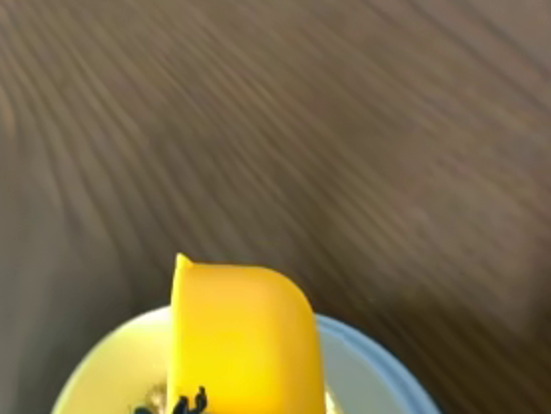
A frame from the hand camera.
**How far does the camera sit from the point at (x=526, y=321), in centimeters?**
About 25.9 cm.

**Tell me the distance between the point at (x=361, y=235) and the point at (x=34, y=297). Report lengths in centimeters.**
Approximately 19.3 cm.

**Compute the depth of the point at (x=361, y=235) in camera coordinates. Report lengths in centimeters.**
About 29.6 cm from the camera.

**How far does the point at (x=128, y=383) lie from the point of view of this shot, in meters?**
Roughly 0.242 m.

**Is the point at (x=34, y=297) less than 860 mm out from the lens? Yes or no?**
yes

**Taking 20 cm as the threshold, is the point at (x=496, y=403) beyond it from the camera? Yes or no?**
yes

